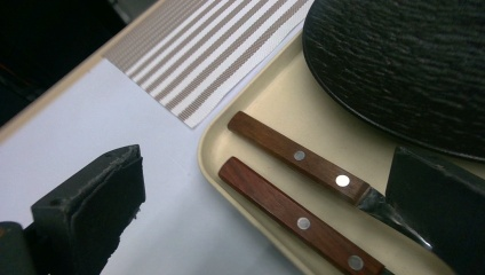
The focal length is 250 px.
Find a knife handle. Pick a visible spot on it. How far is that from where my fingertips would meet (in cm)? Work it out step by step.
Where the fingertips would meet: at (263, 154), depth: about 11.4 cm
Knife handle: at (303, 160), depth: about 13.7 cm
Forward = object depth - fingertip depth = 13.7 - 11.4 = 2.3 cm
Right of the fingertips: about 2.4 cm
Down from the fingertips: about 0.5 cm
Distance = sqrt(forward^2 + right^2 + down^2) = sqrt(2.3^2 + 2.4^2 + 0.5^2) = 3.4 cm
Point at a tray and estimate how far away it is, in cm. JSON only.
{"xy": [284, 99], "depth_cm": 18.4}
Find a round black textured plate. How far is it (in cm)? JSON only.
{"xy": [395, 52], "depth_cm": 15.7}
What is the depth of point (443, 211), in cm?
6.5
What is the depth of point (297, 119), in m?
0.171
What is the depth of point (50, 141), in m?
0.268
